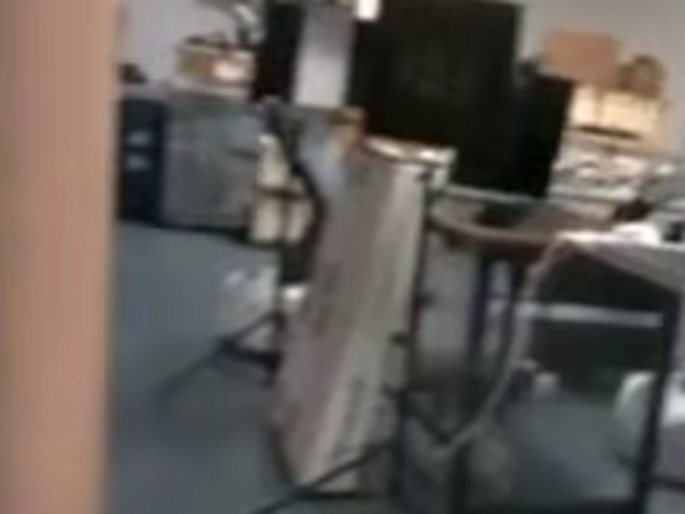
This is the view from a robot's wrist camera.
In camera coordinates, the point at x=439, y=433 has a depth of 2.5 metres.
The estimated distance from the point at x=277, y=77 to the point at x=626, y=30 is 4.3 metres.
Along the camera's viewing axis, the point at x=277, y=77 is 3.1 metres out.
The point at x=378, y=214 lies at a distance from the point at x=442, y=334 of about 0.3 metres.
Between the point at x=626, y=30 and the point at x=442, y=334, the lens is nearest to the point at x=442, y=334.
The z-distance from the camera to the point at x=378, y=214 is 2.5 metres.
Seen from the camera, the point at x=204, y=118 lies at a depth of 6.1 metres.
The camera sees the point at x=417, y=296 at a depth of 2.4 metres.
